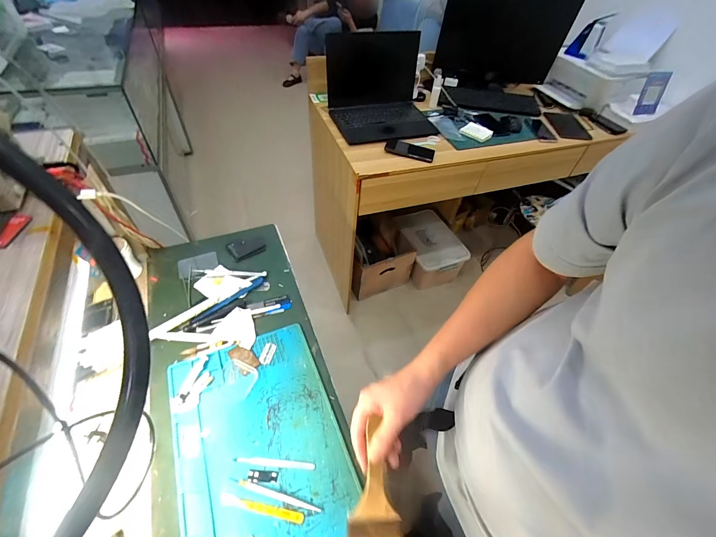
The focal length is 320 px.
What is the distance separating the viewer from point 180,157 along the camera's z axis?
2228mm

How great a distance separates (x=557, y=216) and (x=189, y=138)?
253.2cm

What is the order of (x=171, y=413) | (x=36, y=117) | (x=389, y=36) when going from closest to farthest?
1. (x=171, y=413)
2. (x=389, y=36)
3. (x=36, y=117)

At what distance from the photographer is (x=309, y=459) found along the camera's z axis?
0.504m

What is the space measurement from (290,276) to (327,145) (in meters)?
0.689

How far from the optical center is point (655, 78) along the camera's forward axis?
1.133m

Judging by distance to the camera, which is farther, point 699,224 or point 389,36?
point 389,36

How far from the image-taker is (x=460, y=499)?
0.421 m

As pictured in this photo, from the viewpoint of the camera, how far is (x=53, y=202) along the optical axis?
19.3cm

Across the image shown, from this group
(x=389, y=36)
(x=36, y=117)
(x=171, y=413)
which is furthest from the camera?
(x=36, y=117)

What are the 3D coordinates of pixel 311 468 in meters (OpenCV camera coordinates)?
(-0.072, 0.310, 0.496)

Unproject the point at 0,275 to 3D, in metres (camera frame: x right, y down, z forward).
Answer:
(-0.384, 0.007, 0.343)

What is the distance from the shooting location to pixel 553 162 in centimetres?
117.4

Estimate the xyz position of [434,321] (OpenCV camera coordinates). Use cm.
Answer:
(39.2, 27.3, 163.7)

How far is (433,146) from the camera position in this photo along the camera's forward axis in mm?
1106

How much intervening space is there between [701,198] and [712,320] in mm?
72

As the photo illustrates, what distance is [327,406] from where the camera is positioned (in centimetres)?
55.7

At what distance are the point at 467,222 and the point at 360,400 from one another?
1686mm

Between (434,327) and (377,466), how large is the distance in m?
1.291

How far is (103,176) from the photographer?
1.881ft

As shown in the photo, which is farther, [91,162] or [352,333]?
[352,333]

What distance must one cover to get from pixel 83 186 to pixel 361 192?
71.1 centimetres

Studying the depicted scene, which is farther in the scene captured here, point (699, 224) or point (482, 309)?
point (482, 309)
